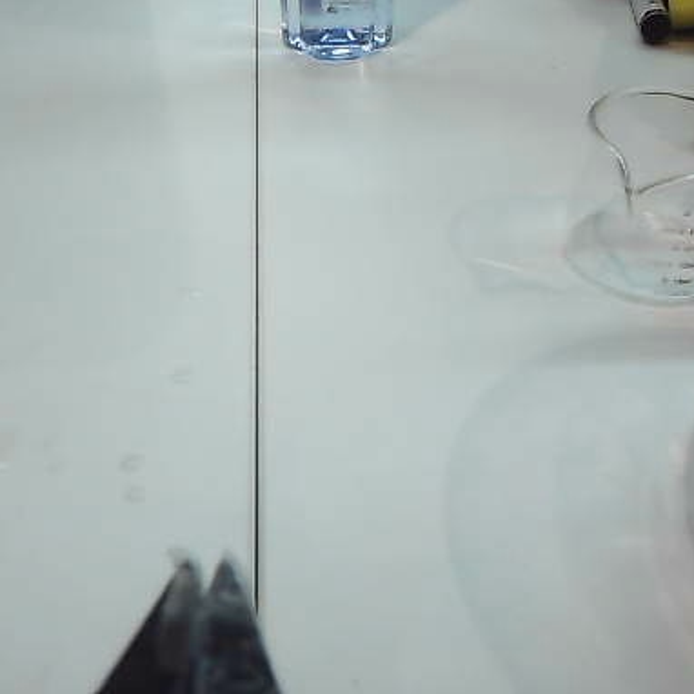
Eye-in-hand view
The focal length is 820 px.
the marker at pixel column 649, row 11 left or right of hand = right
approach-axis distance from the fingertips to the marker at pixel column 649, row 11 = 0.393 metres
